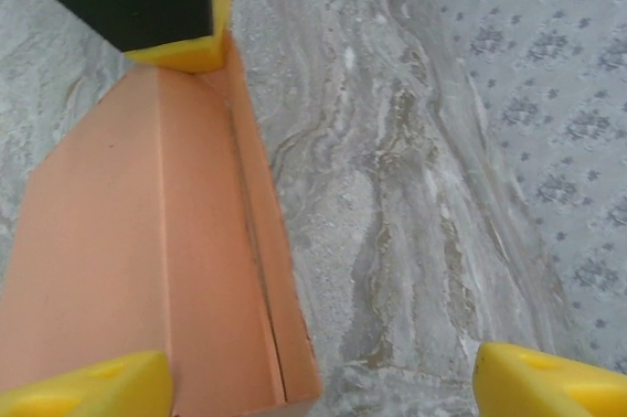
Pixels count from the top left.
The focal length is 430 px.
Tool tip moves 0.79 in along its heading. Still short of the paper box at <150, 247> afterwards?
Yes.
Report the horizontal and vertical correction that brings the gripper in line with the paper box at <150, 247>. I need it in inches. Roughly is fine. Number only. Use signs: + is right and down.
[-2, 0]
